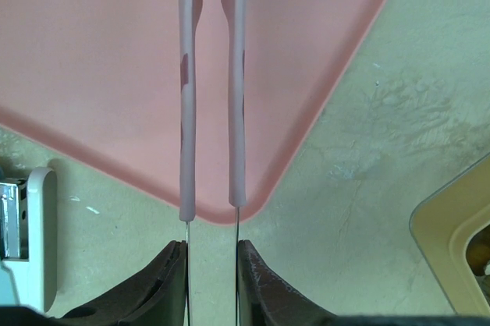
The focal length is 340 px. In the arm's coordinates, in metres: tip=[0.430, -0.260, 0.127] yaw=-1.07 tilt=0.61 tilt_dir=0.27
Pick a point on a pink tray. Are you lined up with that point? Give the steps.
Pink tray: at (63, 66)
Going straight down, the gripper lands at: (196, 191)
Gap right in the picture ~ -0.084 m
Gap up in the picture ~ 0.085 m
Picture right, in the arm's axes = (cos(yaw), sin(yaw)) = (cos(-1.07), sin(-1.07)) = (0.480, -0.877)
Picture up, in the arm's axes = (-sin(yaw), cos(yaw)) = (0.877, 0.480)
Move = gap right * picture right + gap up * picture up = -0.084 * (0.480, -0.877) + 0.085 * (0.877, 0.480) = (0.034, 0.114) m
New position = tip + move = (0.430, -0.260) + (0.034, 0.114) = (0.464, -0.146) m
Length of the move = sqrt(0.034**2 + 0.114**2) = 0.119 m
Lined up (within 0.02 m)? 0.119 >= 0.02, so no
